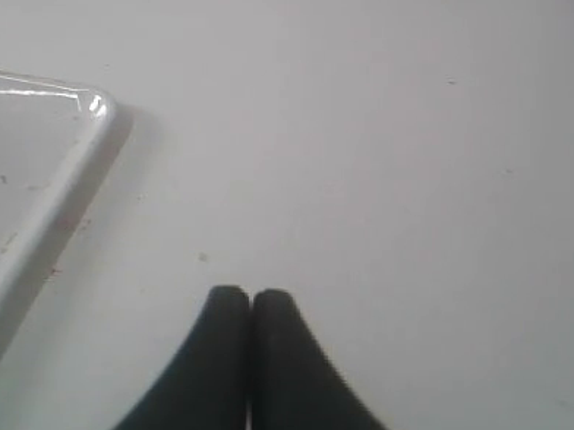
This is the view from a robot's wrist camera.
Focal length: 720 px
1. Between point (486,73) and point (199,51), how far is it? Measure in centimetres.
19.3 centimetres
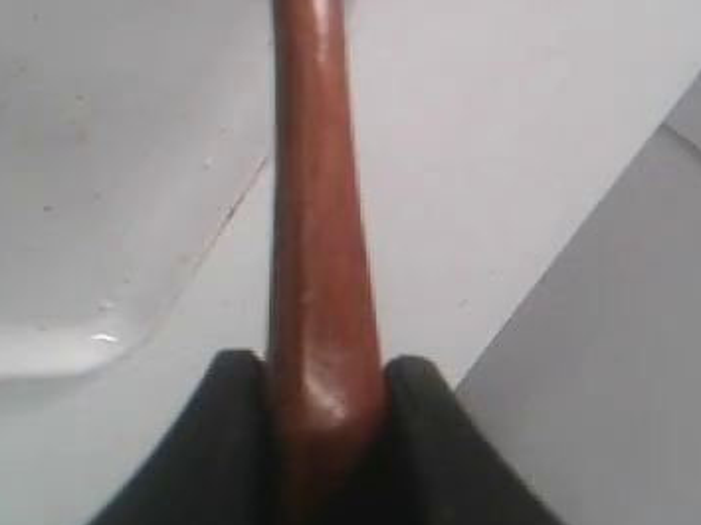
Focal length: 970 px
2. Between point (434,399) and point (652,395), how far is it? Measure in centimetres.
77.7 centimetres
